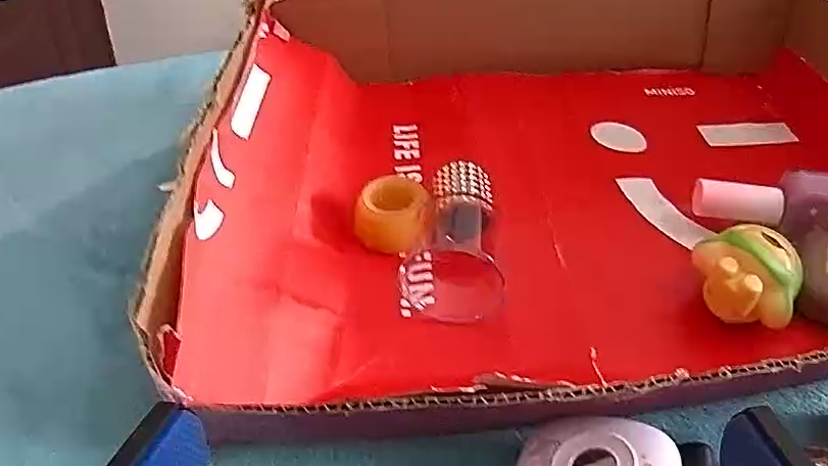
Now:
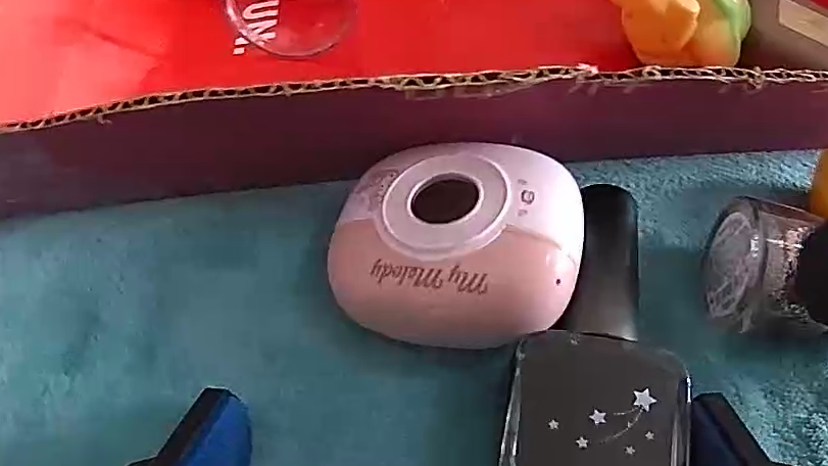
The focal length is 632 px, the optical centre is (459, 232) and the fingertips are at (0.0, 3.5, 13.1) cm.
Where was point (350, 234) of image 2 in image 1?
out of view
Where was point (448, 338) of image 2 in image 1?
out of view
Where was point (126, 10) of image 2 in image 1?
[308, 269]
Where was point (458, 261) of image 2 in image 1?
out of view
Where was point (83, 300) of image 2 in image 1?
out of view
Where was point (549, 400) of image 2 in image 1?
out of view
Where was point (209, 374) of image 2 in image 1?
out of view
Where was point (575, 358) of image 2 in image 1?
out of view
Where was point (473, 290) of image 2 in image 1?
out of view
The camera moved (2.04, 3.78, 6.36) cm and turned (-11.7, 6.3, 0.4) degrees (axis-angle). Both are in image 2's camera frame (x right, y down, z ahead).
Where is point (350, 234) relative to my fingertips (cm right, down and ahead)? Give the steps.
In image 1: out of view, so can't triangulate
Depth ≈ 12.4 cm
Right of the camera = (x − centre x) × depth ÷ focal length = (350 − 459) × 12.4 ÷ 632 = -2.1 cm
Down from the camera = (y − centre y) × depth ÷ focal length = (234 − 232) × 12.4 ÷ 632 = 0.0 cm
From the fingertips = (right, down, depth) − fingertips = (-2.1, 0.0, 12.4) − (0.0, 3.5, 13.1) = (-2.1, -3.5, -0.7) cm
Between the fingers? no
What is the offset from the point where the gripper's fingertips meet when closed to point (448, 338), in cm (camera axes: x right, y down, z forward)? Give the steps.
In image 1: out of view, so can't triangulate
Depth ≈ 11.8 cm
Right of the camera = (x − centre x) × depth ÷ focal length = (448 − 459) × 11.8 ÷ 632 = -0.2 cm
Down from the camera = (y − centre y) × depth ÷ focal length = (338 − 232) × 11.8 ÷ 632 = 2.0 cm
From the fingertips = (right, down, depth) − fingertips = (-0.2, 2.0, 11.8) − (0.0, 3.5, 13.1) = (-0.2, -1.5, -1.3) cm
Between the fingers? maybe
